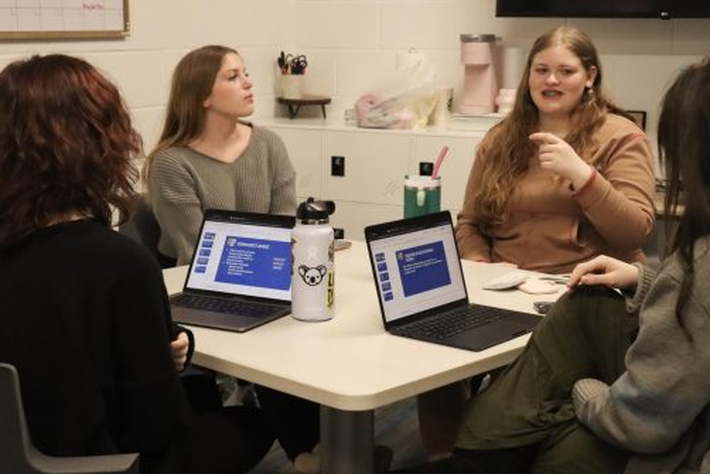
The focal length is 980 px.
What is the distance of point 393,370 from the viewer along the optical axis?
5.58 feet

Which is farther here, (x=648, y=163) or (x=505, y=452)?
(x=648, y=163)

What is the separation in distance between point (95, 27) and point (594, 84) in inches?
65.1

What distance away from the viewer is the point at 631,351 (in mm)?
1438

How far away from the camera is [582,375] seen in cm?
167

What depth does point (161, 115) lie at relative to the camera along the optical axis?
3583mm

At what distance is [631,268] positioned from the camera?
5.94 feet

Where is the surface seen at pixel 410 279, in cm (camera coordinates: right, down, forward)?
(11, 9, 199)

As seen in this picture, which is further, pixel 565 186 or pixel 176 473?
pixel 565 186

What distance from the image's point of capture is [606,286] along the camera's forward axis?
1718 mm

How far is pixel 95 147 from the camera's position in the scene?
1.53 m

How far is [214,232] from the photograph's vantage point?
85.4 inches

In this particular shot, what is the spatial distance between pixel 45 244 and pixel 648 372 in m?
0.92

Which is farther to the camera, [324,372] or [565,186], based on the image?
[565,186]

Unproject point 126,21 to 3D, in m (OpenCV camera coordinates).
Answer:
(-0.79, -0.74, 3.37)

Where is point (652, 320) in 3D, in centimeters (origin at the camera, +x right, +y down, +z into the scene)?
(43, 12, 140)

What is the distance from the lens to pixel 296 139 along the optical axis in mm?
3995

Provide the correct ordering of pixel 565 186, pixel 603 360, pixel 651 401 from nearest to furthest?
1. pixel 651 401
2. pixel 603 360
3. pixel 565 186

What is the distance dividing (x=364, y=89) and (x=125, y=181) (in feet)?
8.70

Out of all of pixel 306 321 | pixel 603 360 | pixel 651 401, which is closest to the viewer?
pixel 651 401

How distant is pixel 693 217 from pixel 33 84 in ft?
3.34

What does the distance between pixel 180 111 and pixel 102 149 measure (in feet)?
4.04

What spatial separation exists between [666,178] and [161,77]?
7.96 feet
